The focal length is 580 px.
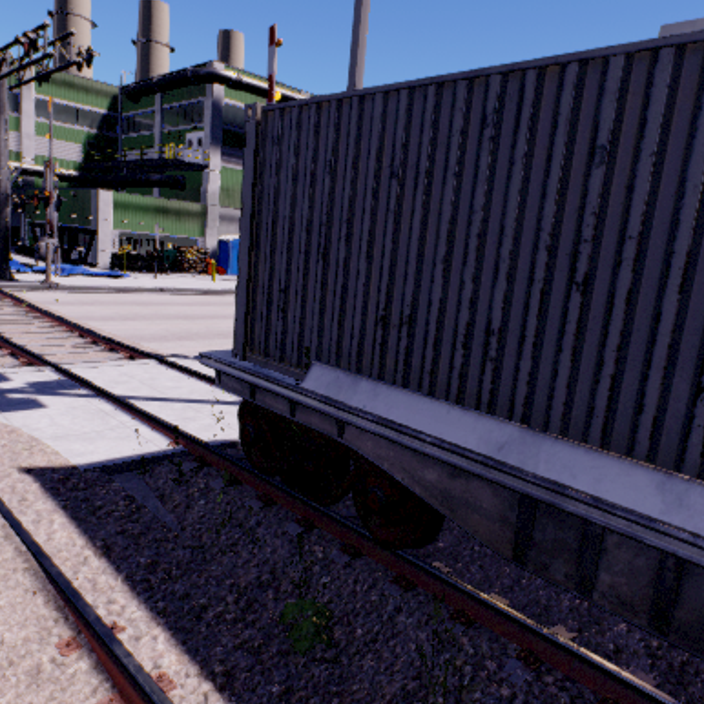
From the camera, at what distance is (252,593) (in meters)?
4.90

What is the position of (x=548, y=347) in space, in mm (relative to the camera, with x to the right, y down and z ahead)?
(1314, -26, 3862)

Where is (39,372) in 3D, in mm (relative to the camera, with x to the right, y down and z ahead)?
(-5752, 403, 10933)

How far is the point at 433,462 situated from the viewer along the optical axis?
177 inches

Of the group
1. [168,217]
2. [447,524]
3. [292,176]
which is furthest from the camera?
[168,217]

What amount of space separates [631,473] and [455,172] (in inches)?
94.8

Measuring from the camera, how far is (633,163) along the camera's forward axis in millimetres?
3400

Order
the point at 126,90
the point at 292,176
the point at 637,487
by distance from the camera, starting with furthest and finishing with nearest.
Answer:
the point at 126,90, the point at 292,176, the point at 637,487

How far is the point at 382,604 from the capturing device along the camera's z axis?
15.4 ft

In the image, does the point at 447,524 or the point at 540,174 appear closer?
the point at 540,174

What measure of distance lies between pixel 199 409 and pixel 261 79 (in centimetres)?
4267

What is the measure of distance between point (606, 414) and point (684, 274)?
935 millimetres

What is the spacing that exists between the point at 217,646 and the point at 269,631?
43 cm

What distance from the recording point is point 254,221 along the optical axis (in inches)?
244

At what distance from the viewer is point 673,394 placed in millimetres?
3302

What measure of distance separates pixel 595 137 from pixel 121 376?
981 centimetres

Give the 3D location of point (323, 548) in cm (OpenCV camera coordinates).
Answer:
(-26, 187, 550)

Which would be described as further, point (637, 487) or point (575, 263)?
point (575, 263)

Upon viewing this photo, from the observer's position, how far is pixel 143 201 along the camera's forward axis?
136 feet

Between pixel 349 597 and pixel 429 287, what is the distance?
2635 millimetres

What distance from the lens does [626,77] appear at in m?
3.41

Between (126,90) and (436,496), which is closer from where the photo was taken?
(436,496)

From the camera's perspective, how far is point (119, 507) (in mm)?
5969
